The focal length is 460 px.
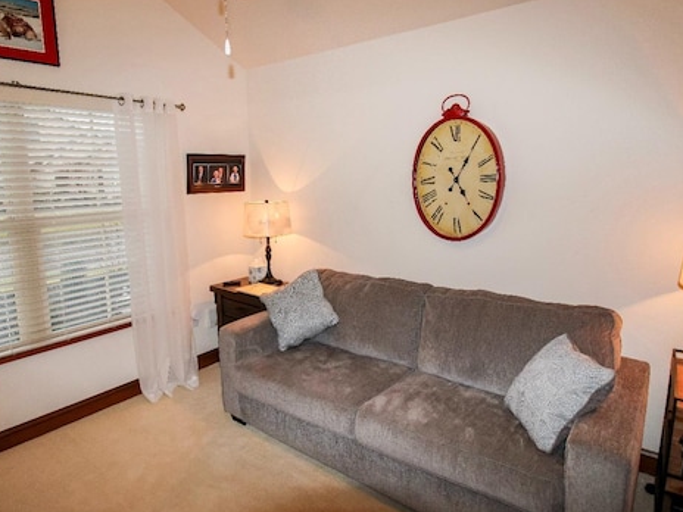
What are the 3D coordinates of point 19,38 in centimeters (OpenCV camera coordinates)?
(-180, -121, 247)

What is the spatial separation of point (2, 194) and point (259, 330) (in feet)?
5.33

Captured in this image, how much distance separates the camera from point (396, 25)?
2770 millimetres

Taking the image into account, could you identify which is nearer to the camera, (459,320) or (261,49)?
(459,320)

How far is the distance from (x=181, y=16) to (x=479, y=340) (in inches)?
118

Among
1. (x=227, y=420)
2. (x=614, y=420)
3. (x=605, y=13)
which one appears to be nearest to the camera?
(x=614, y=420)

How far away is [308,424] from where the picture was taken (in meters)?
2.42

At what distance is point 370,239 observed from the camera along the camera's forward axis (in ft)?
10.7

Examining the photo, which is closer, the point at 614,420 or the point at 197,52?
the point at 614,420

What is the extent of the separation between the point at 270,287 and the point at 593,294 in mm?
2177

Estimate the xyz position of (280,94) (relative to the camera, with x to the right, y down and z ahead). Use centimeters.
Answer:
(-49, -128, 355)

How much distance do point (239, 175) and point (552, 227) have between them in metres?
2.42

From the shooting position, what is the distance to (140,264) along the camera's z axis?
3.05 metres

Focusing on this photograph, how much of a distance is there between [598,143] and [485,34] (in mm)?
863

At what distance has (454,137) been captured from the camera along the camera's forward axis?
2.71 m

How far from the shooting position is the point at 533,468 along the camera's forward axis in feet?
5.60

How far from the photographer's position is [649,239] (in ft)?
7.32

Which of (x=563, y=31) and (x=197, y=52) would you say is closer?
(x=563, y=31)

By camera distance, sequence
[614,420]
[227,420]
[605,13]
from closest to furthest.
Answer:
1. [614,420]
2. [605,13]
3. [227,420]

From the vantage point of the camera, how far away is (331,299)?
2.93 m

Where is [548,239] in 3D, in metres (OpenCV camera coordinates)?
(1.12, -0.10, 2.51)

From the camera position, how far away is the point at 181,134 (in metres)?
3.33

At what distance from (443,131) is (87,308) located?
2.55 metres
